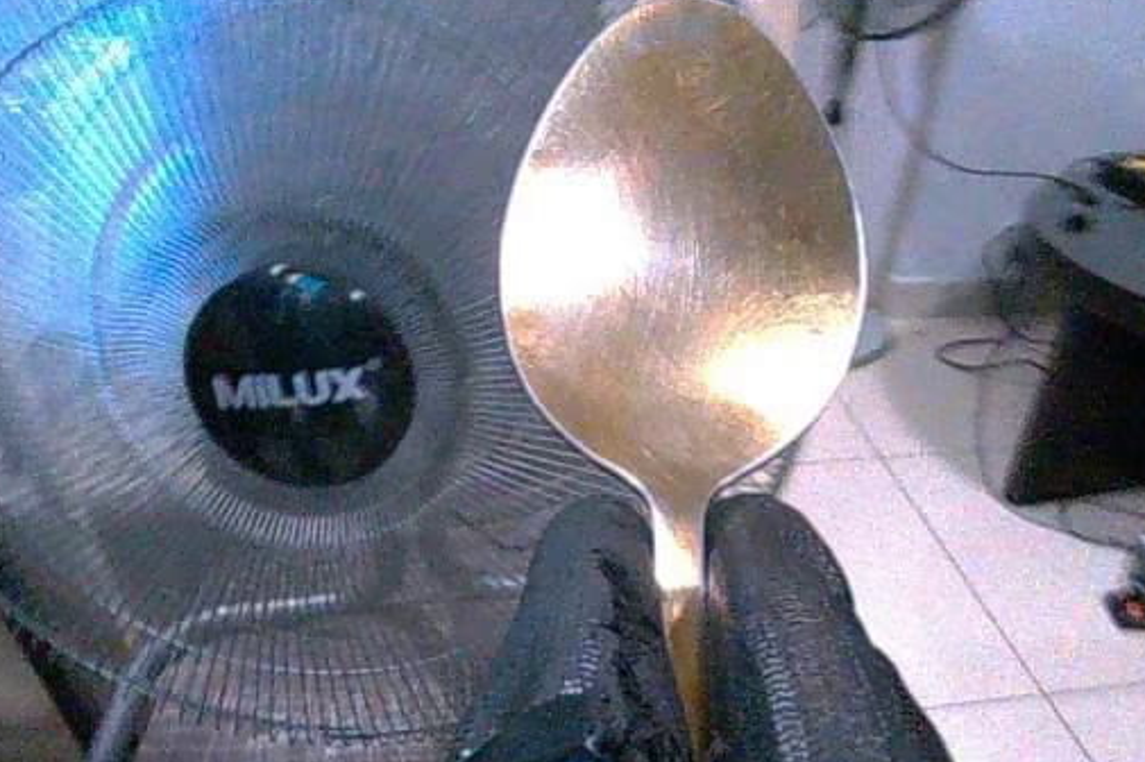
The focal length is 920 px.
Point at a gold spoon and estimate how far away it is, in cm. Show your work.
Position in the image: (681, 252)
Opposite edges: (502, 303), (812, 420)
Size in pixels = √((812 - 502)² + (420 - 303)²) = 331 px
Physical size ≈ 4.1 cm
Depth = focal length · physical size / size in pixels = 920 · 4.1 / 331 = 11.4 cm
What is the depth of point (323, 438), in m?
0.351
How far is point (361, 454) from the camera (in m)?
0.357
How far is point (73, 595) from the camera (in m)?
0.381
